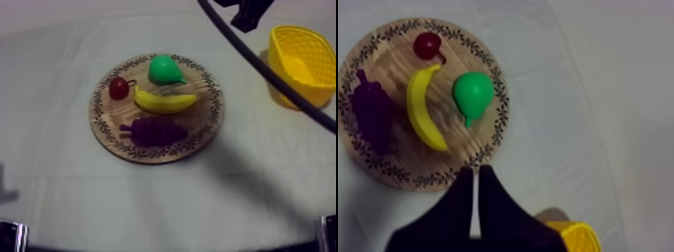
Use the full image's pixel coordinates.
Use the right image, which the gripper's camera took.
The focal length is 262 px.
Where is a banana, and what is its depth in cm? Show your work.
Position in the image: (422, 107)
Edge pixels: (422, 68), (428, 145)
Span in pixels = sqrt((428 - 422)^2 + (145 - 68)^2) = 77 px
True span ≈ 12.5 cm
Depth = focal length * true span / span in pixels = 262 * 12.5 / 77 = 42.5 cm
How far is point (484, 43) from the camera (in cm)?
48.3
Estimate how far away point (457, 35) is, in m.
0.456
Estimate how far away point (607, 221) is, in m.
0.567
